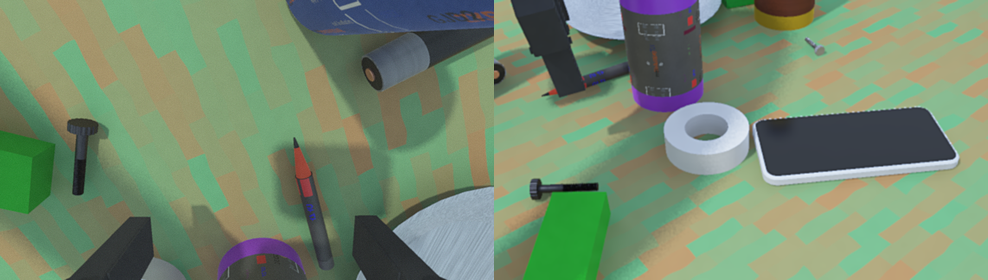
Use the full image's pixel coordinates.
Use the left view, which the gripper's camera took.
Do we move right or left to line up with the pen? Answer in a sentence.
Answer:
For alignment with the pen, the direction of travel is right.
Please estimate how far the pen lies ahead of the gripper tips along its pointing axis. Answer in a sentence.
Answer:
The forward offset of the pen from the gripper's fingertips along the tool axis is 5.1 centimetres.
how far sideways is the bolt from the tool tip
Answer in a sentence.
Answer:
To be in line with the bolt, the fingertips should slide 9.2 centimetres to the left.
What advance is still needed to bring the fingertips level with the bolt? Answer in a sentence.
Answer:
Along where the gripper points, the separation between its tips and the bolt is 3.8 centimetres.
Does the TCP fall short of the battery after 5.8 centimetres along its heading?
Answer:
No.
Move the jaws to point at the battery: how far each way? Answer in a sentence.
Answer:
To center the battery on the tool axis, the gripper moves 7.9 centimetres to the right and 7.7 centimetres up.
